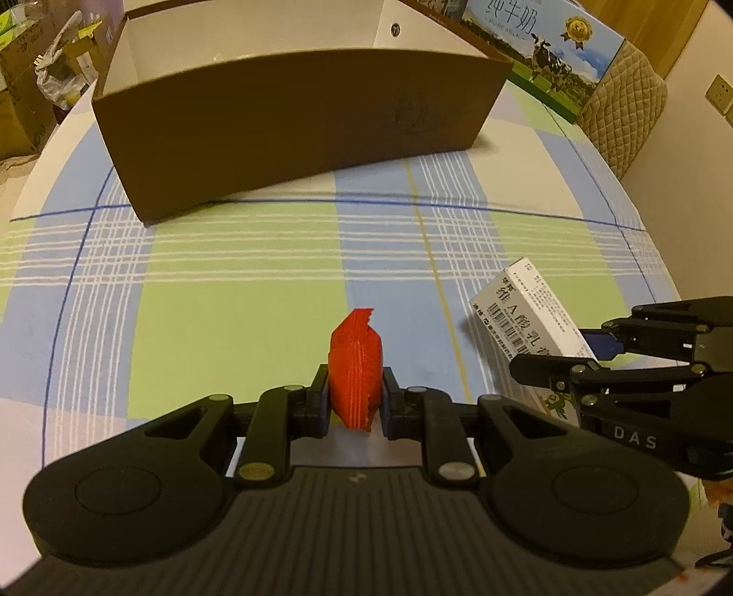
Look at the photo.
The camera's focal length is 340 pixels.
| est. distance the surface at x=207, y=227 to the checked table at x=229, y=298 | 6.6 cm |
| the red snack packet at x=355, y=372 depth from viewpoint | 12.5 cm |
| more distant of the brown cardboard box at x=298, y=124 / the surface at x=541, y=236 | the surface at x=541, y=236 |
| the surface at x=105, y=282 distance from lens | 20.3 cm |
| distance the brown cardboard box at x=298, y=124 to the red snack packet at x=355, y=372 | 18.4 cm |
